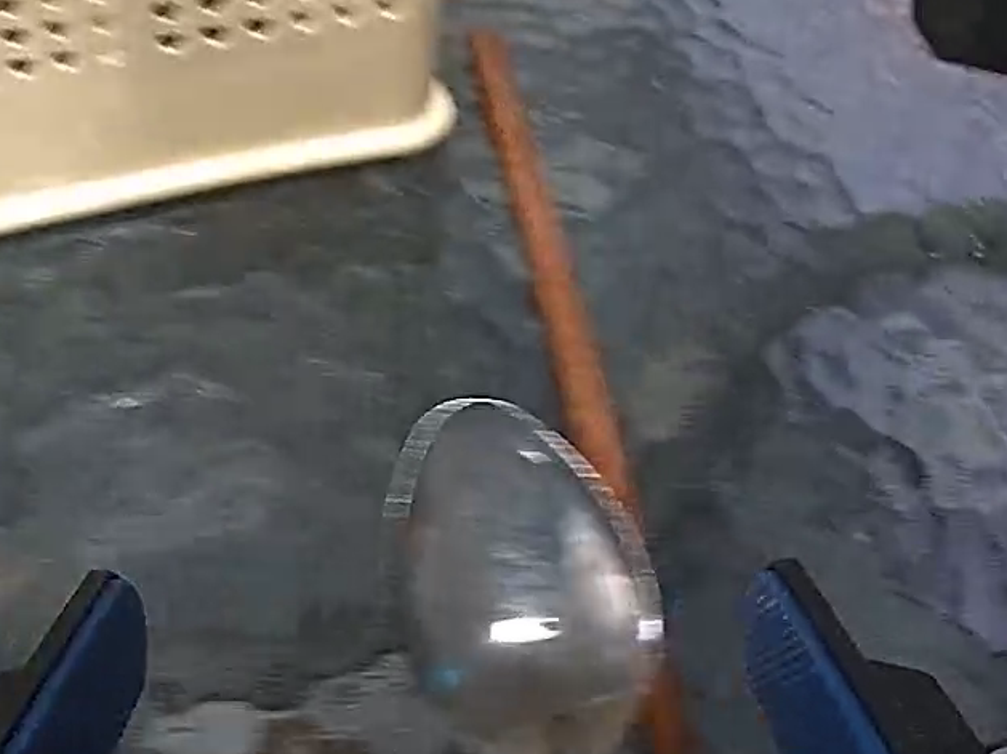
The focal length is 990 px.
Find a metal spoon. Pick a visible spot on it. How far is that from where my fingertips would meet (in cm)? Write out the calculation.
Where the fingertips would meet: at (447, 571), depth ≈ 13.1 cm
Metal spoon: at (533, 613), depth ≈ 12.4 cm
Ahead = object depth − fingertip depth = 12.4 − 13.1 = -0.7 cm
Right of the fingertips ≈ 1.1 cm
Down from the fingertips ≈ 0.4 cm
Distance = √(ahead² + right² + down²) = √((-0.7)² + 1.1² + 0.4²) = 1.4 cm
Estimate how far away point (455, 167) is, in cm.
22.2
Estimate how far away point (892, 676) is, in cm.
8.5
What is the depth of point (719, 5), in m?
0.279
